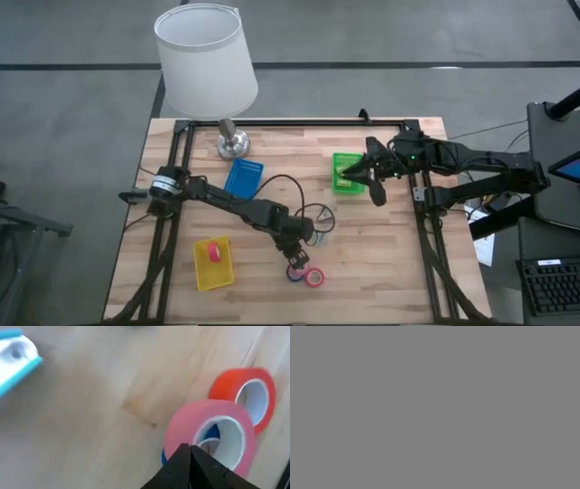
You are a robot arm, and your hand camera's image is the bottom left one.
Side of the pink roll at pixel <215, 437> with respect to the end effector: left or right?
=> right
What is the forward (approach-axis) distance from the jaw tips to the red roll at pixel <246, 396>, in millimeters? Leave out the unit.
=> 95
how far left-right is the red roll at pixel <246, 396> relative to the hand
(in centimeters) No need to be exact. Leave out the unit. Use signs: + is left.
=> -6
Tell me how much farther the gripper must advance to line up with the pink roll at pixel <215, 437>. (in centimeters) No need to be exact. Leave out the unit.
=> 4
